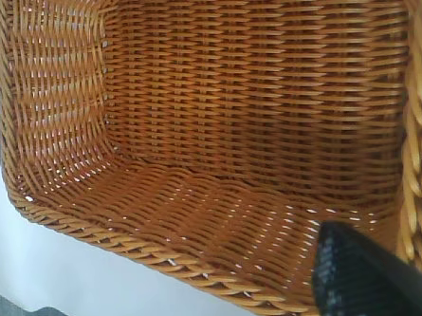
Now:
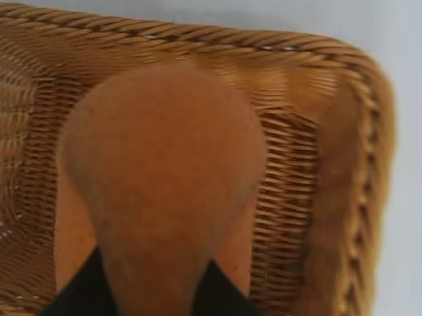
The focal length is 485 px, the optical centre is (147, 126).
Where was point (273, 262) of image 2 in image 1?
[367, 152]
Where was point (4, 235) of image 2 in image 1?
[103, 168]
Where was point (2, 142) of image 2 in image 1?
[83, 81]
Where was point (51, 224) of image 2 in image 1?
[142, 150]
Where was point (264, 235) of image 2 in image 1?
[352, 124]
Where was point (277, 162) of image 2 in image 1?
[358, 37]
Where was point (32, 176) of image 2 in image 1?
[117, 109]
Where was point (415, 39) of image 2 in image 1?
out of view
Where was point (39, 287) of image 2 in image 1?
[128, 209]
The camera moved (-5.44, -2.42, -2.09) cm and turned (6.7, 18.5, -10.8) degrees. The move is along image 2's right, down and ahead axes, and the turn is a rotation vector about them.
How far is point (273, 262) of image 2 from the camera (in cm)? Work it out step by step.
Same point in image 1: (367, 152)
Lens distortion: small
Without the rotation = (367, 152) rotated by (-6.7, -18.5, 10.8) degrees = (187, 229)
Shift in x = 187 - 273 = -86 px
Pixels from centre = 187 - 147 = 40 px
Depth = (focal length · move right - pixels from centre · move ahead) / shift = (485 · (-5.44) - 40 · (-2.09)) / (-86) = (-2638.4 - (-83.6)) / (-86) = -2554.8 / (-86) = 29.7 cm
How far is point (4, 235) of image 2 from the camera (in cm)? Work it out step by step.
Same point in image 1: (103, 168)
Lens distortion: small
Without the rotation = (103, 168) rotated by (-6.7, -18.5, 10.8) degrees = (-81, 207)
Shift in x = -81 - 4 = -85 px
Pixels from centre = -81 - 147 = -228 px
Depth = (focal length · move right - pixels from centre · move ahead) / shift = (485 · (-5.44) - (-228) · (-2.09)) / (-85) = (-2638.4 - 476.52) / (-85) = -3114.92 / (-85) = 36.6 cm
